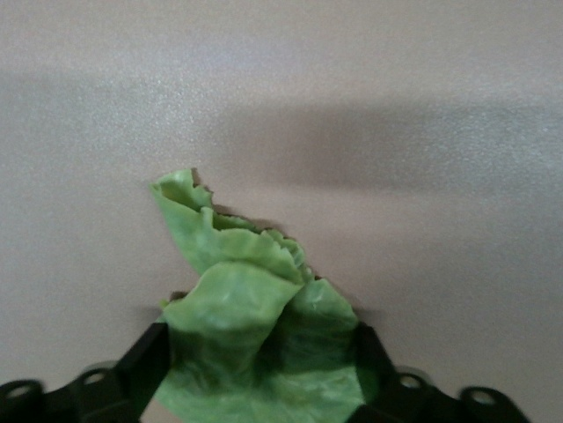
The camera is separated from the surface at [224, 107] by 5.1 inches.
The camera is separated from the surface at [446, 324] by 5.7 inches.
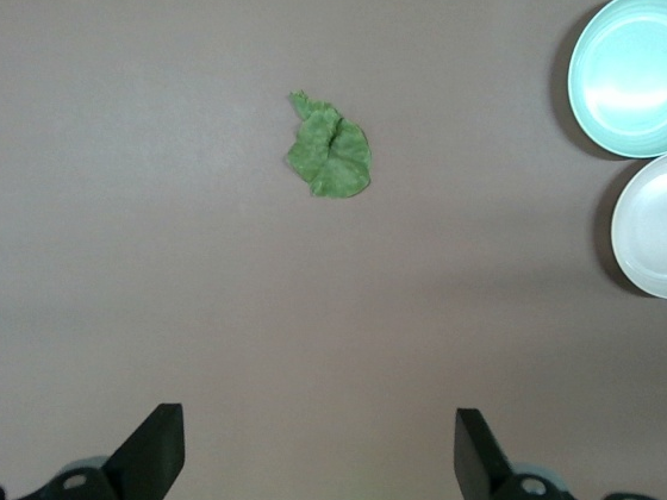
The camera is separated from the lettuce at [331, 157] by 23.3 inches.
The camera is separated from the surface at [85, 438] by 27.1 inches.
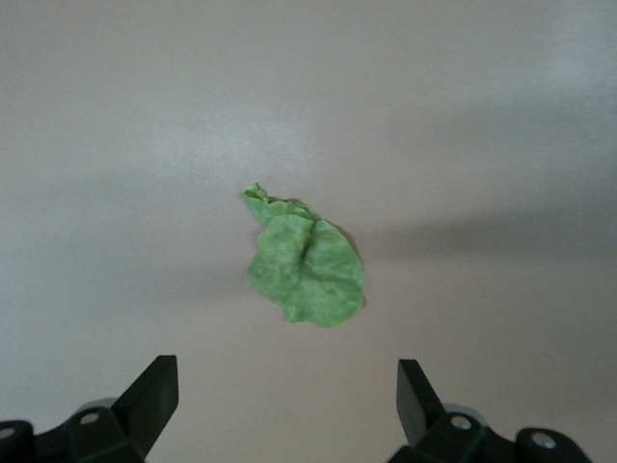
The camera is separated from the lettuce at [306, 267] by 13.2 inches.
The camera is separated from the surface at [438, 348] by 13.5 inches.
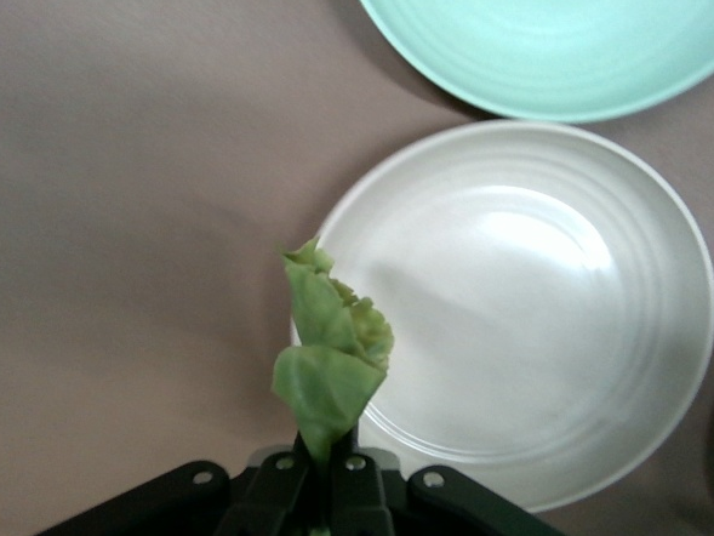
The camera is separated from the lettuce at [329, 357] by 4.9 inches.
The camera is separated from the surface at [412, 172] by 8.2 inches.
